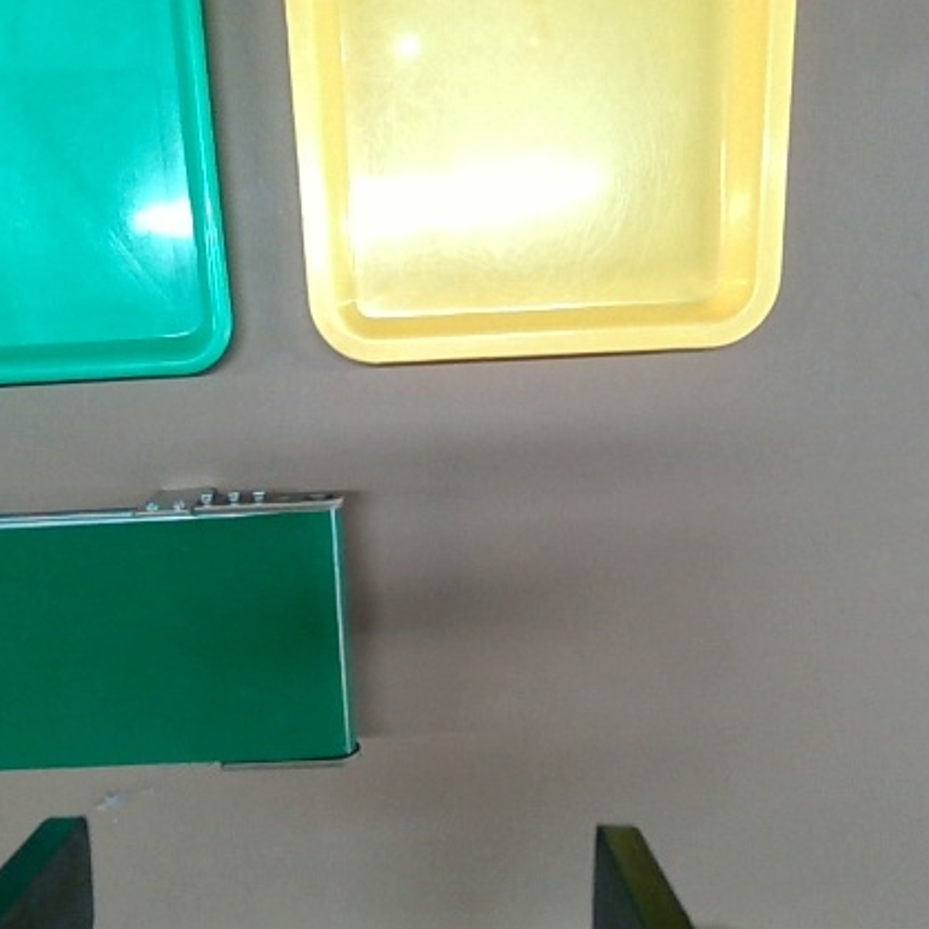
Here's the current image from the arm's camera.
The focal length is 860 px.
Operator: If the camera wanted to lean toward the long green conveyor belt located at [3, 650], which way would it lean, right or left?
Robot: left
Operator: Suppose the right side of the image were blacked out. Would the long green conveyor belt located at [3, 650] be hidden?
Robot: no
